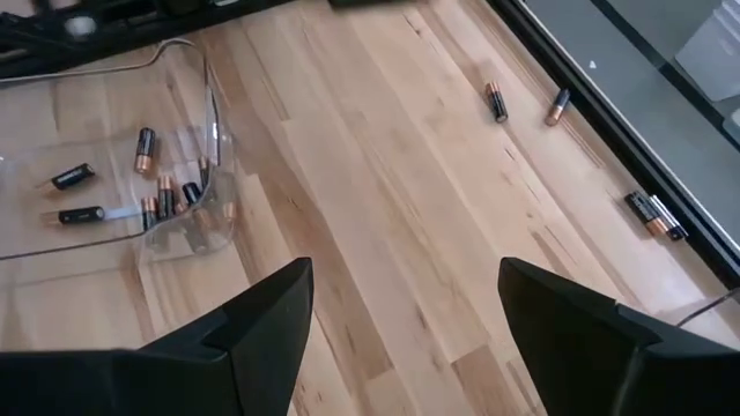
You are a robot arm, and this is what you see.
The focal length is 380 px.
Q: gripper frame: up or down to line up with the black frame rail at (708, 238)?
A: down
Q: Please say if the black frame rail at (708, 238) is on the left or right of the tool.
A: right
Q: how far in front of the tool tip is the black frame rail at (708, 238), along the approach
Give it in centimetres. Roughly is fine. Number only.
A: 23
